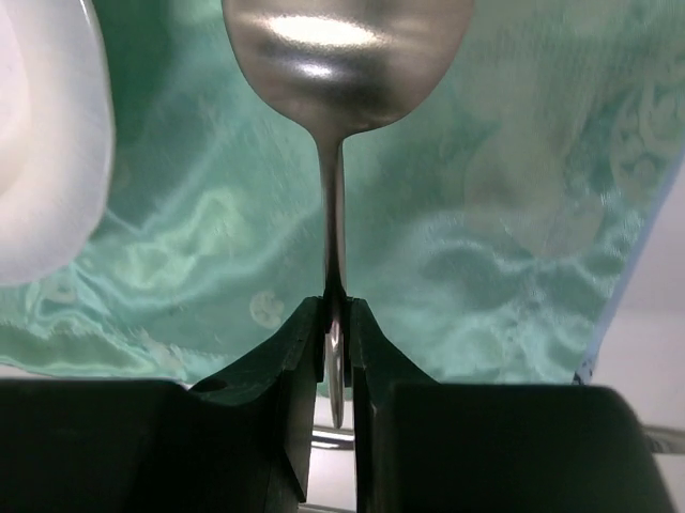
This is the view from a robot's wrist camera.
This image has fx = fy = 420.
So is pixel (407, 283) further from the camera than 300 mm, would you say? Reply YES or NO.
NO
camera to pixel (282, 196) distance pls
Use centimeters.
16.3 cm.
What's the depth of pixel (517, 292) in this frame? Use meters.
Pixel (517, 292) sits about 0.175 m away.
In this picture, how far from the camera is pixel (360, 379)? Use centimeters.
Roughly 7.8 cm.
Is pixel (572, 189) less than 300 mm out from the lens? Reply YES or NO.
YES
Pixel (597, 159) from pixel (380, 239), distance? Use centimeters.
They're about 8.1 cm apart.
